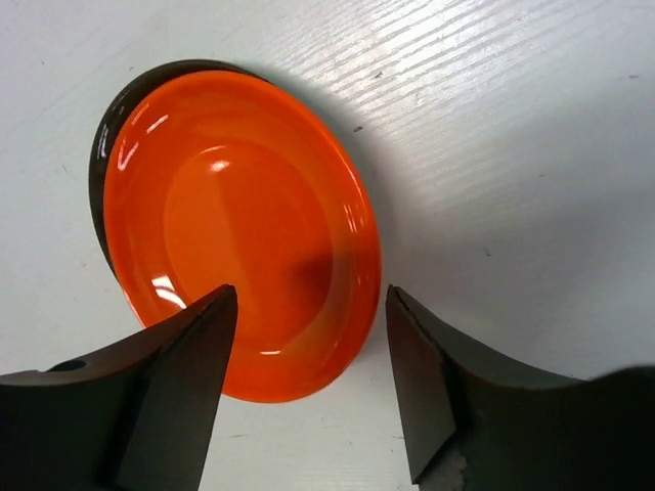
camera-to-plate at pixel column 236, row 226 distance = 19.5cm
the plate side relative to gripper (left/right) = left
